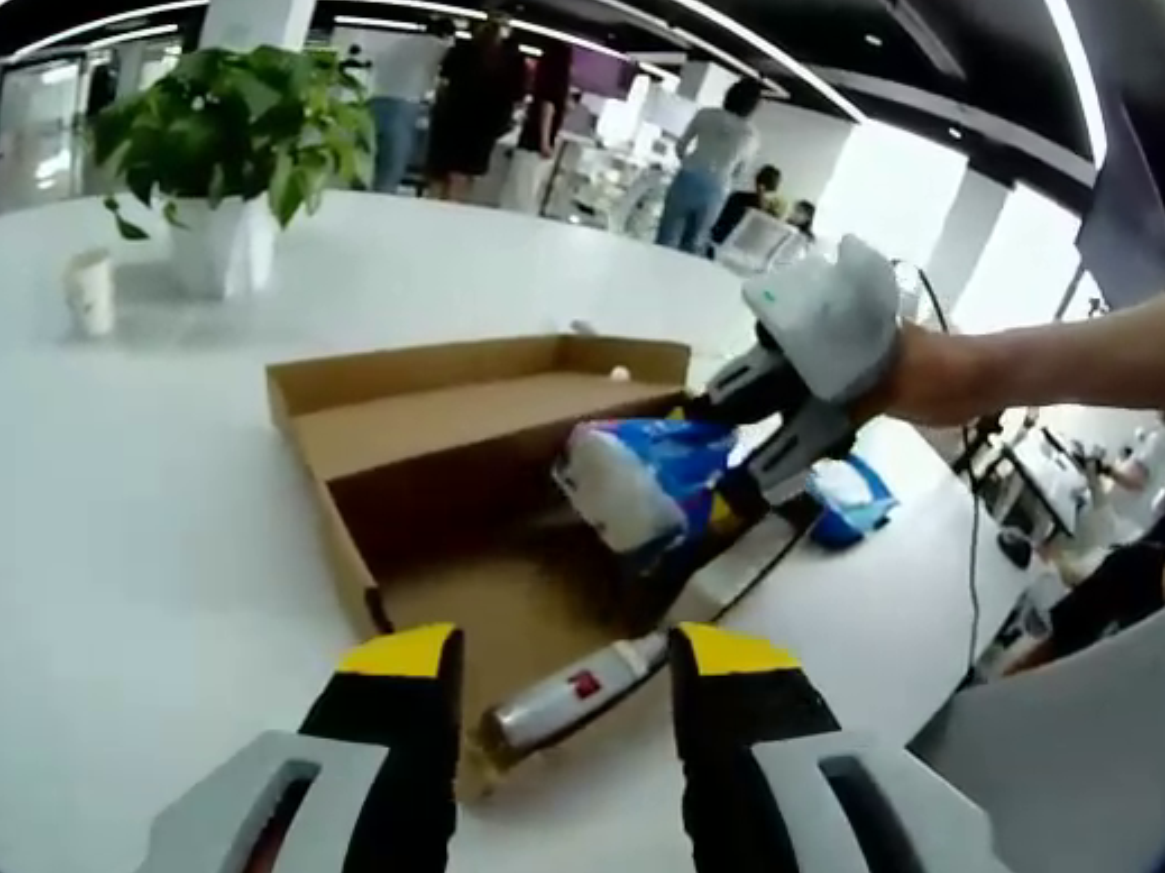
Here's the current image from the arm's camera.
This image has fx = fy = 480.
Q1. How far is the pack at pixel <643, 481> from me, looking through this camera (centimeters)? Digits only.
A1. 25.2

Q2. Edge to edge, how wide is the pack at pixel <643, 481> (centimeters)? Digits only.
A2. 9.1

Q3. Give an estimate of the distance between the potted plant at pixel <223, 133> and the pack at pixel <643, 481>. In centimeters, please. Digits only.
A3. 47.8

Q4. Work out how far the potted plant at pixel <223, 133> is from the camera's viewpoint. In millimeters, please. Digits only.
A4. 295

